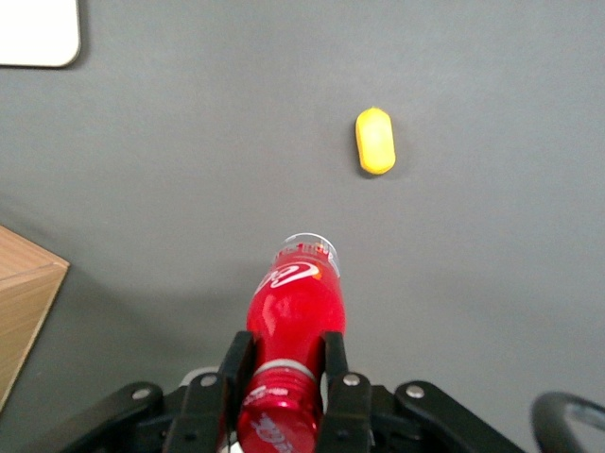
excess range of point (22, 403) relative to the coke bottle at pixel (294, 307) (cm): 41.9
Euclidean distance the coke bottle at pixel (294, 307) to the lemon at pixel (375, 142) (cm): 33.6
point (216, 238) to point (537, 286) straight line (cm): 46.5
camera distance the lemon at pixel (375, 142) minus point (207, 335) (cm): -9.8
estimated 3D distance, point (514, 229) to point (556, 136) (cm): 13.5
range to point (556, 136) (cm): 48.3
